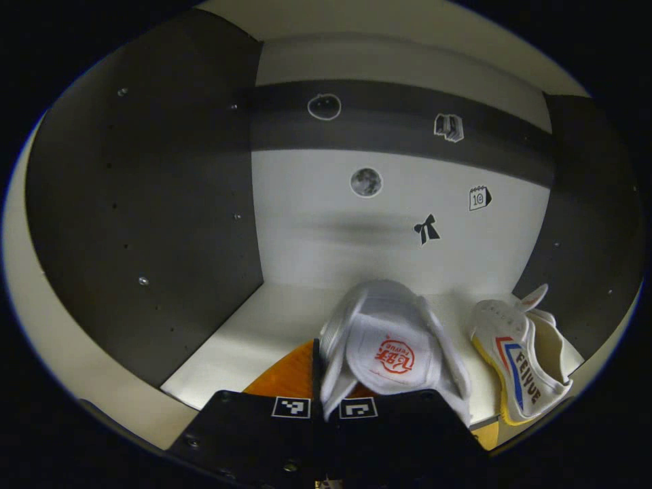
What's the camera depth reading for the spot at pixel (441, 237)?
1) 0.130 metres 2) 0.268 metres
Answer:
2)
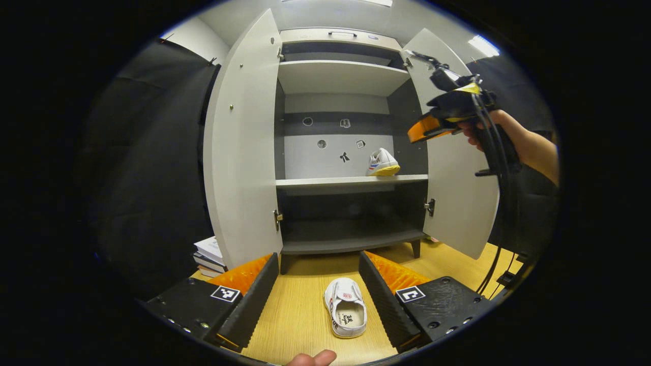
What's the camera depth reading for the spot at pixel (278, 294)?
1) 0.734 metres 2) 0.492 metres 3) 0.329 metres
Answer:
3)
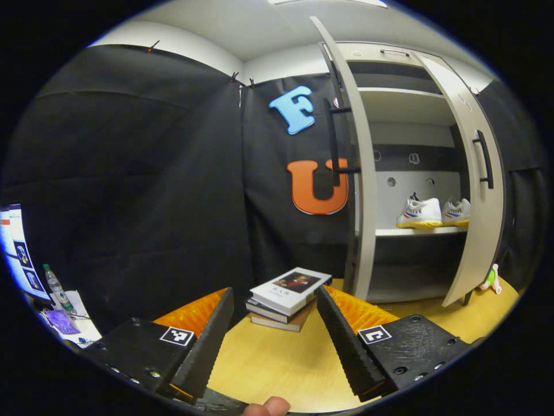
What's the camera depth reading for the spot at pixel (270, 345)?
1) 0.697 metres 2) 0.356 metres
Answer:
2)
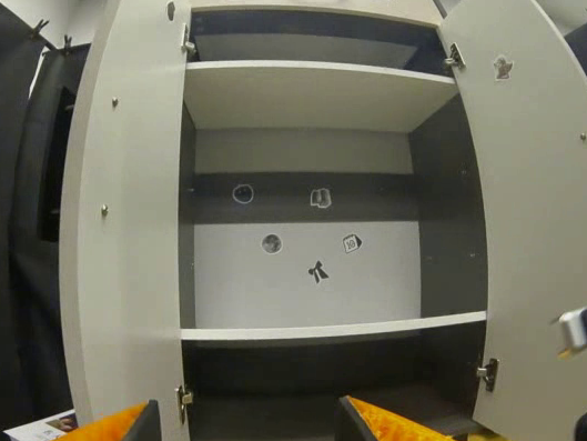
What's the camera depth reading for the spot at pixel (332, 253)?
1) 1.482 metres 2) 0.331 metres 3) 0.701 metres 4) 3.134 metres
Answer:
3)
